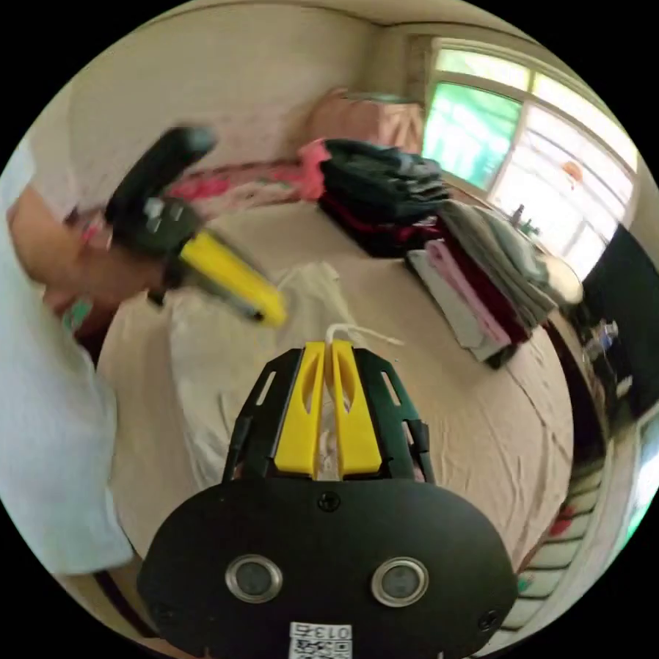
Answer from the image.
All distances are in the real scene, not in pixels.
distance pixel 376,445 to pixel 487,475: 38.4 cm.
pixel 276,523 range from camera: 3.5 cm.
farther item, pixel 372,428 vs pixel 354,205: Pixel 354,205.
pixel 487,475 depth value: 23.9 cm.
